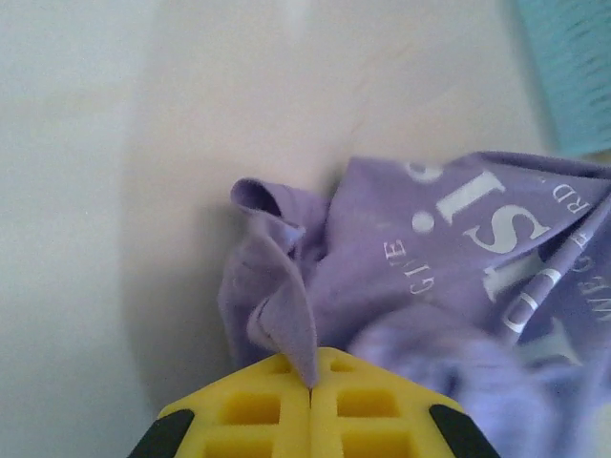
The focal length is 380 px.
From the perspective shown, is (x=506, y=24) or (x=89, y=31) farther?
(x=506, y=24)

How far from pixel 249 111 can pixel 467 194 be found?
11.3 cm

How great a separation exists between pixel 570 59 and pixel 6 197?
527 mm

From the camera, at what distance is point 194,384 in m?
0.142

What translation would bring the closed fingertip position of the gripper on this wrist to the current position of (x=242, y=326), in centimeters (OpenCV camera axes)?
(-2.4, -0.1, 3.8)

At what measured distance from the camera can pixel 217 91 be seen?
0.575ft

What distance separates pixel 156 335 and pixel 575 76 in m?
0.501

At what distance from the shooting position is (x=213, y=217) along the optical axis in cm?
16.1

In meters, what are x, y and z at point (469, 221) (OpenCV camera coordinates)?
(0.076, -0.003, 0.174)

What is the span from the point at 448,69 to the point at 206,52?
235mm

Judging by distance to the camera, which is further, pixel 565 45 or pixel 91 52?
pixel 565 45

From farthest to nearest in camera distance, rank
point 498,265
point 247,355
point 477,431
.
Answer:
point 498,265, point 247,355, point 477,431

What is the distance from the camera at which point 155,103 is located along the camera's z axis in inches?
6.11

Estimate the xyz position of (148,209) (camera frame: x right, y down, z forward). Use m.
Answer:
(-0.061, -0.007, 0.145)

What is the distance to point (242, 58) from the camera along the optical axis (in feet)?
0.618

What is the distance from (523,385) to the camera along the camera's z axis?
0.442 ft

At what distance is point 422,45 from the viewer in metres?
0.308

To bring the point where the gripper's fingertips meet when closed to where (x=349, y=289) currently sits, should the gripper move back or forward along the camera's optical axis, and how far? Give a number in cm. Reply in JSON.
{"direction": "forward", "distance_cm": 5.4}

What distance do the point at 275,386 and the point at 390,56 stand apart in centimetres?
26.4

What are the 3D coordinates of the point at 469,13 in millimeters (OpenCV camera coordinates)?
(168, -221, 383)

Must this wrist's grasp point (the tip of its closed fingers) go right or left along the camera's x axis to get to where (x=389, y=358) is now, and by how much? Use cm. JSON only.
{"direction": "right", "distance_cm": 2.7}

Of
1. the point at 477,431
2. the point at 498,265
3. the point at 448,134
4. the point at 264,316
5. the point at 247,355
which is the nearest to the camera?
the point at 477,431

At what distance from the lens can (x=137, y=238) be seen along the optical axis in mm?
140

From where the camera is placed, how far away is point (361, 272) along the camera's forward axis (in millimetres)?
153

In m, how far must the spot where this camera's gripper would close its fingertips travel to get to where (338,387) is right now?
0.023

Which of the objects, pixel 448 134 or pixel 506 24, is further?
pixel 506 24

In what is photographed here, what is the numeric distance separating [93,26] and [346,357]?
155 millimetres
